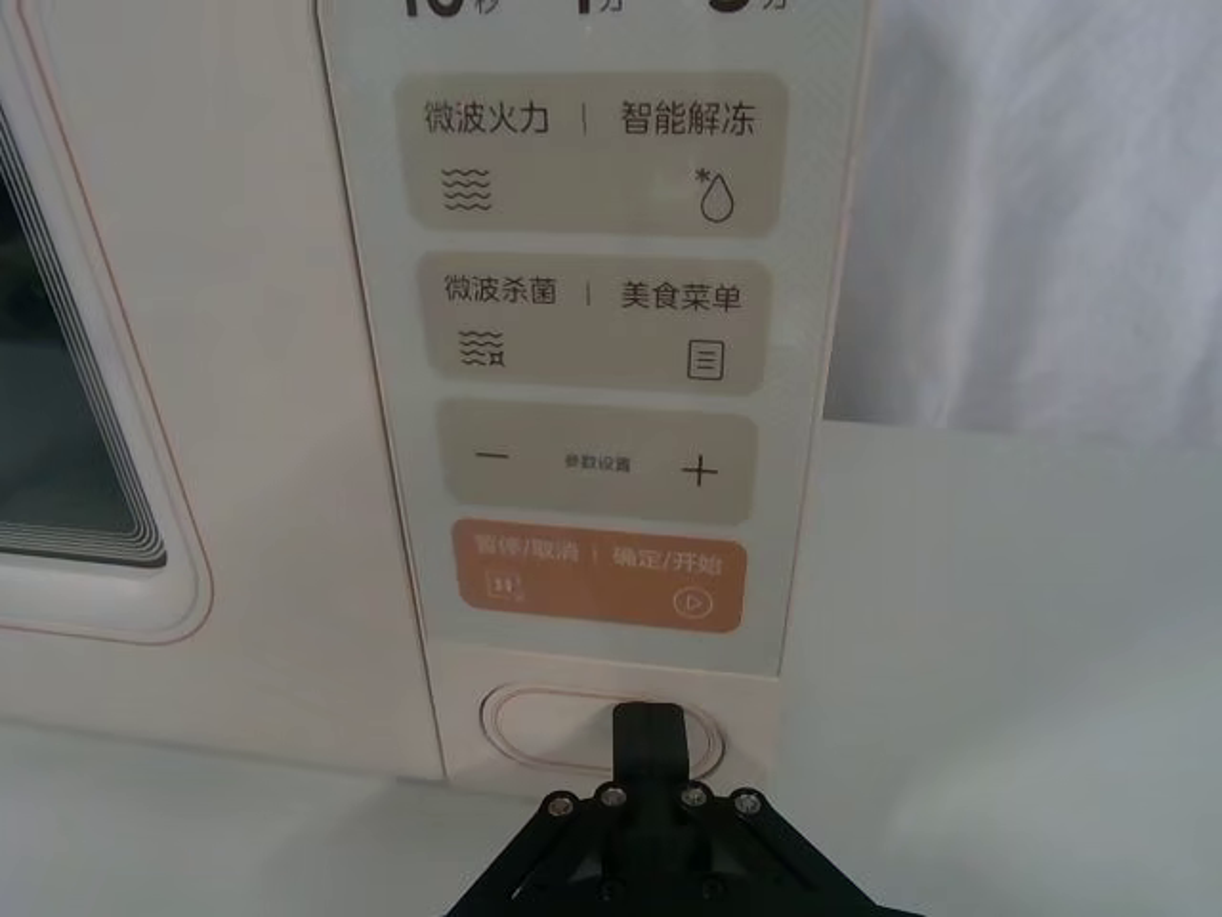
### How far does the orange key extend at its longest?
It measures roughly 5.9 centimetres.

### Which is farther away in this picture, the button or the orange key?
I think the button.

